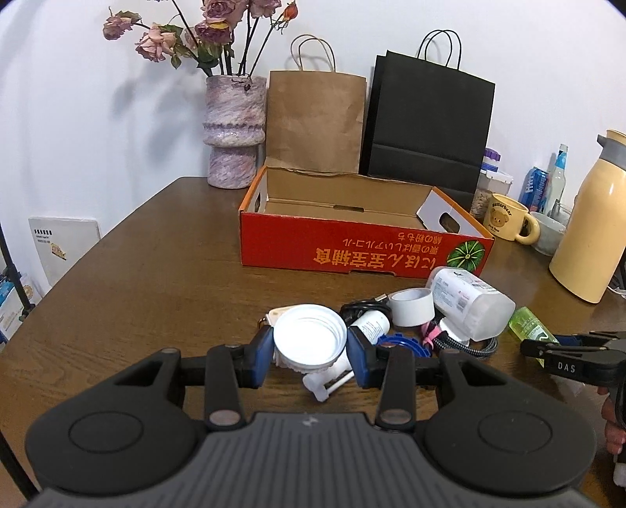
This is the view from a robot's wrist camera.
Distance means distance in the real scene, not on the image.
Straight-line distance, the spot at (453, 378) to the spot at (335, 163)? 0.568 m
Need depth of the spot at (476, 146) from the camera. 0.515 m
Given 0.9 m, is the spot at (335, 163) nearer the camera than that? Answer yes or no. Yes
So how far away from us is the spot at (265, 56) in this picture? 0.533 m
